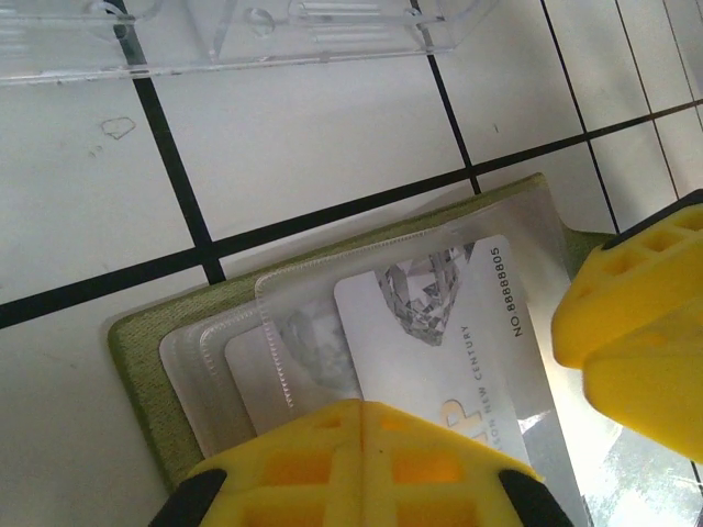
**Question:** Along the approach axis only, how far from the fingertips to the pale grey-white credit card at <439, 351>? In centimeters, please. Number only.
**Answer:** 1.8

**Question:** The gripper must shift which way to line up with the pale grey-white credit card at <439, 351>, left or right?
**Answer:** right

